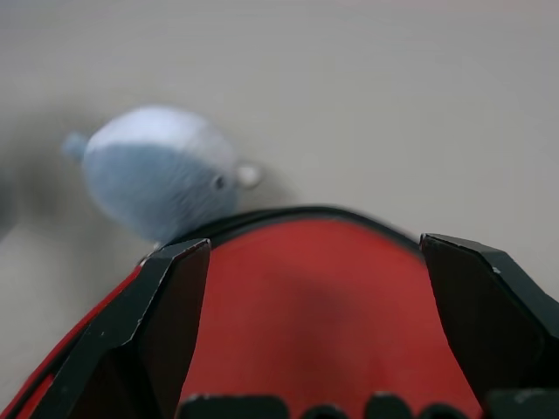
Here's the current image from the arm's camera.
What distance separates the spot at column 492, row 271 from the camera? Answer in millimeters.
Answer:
72
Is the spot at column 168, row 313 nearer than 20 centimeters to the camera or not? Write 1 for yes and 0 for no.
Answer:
1
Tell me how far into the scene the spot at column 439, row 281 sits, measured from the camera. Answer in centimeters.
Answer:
9.4
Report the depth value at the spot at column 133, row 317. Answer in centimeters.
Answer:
6.2
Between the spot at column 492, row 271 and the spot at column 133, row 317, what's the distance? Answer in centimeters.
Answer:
7.2
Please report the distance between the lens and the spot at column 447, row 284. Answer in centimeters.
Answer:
8.9
